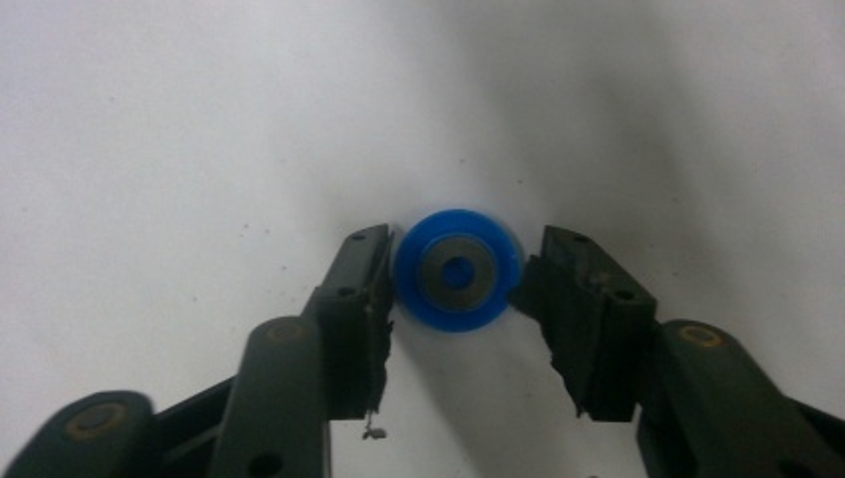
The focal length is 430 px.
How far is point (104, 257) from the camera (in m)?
0.107
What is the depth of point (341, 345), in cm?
6.9
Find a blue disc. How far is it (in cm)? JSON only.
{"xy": [459, 263], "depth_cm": 10.2}
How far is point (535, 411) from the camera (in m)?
0.113
